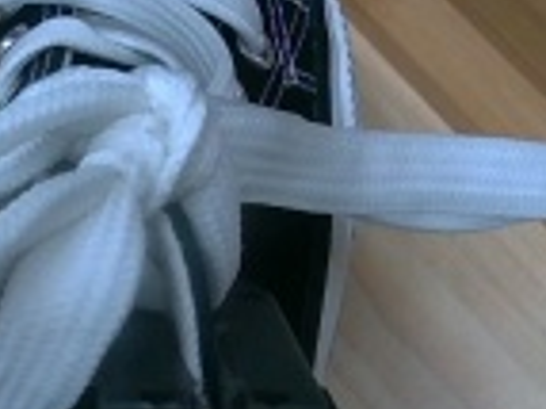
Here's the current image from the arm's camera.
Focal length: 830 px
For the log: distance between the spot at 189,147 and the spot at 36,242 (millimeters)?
about 22 millimeters
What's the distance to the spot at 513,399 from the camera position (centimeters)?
about 22.7 centimeters
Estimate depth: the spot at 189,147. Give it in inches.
about 4.0 inches
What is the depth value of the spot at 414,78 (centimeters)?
about 25.5 centimeters
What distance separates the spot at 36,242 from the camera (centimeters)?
about 9.6 centimeters
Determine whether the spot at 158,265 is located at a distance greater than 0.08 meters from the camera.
yes
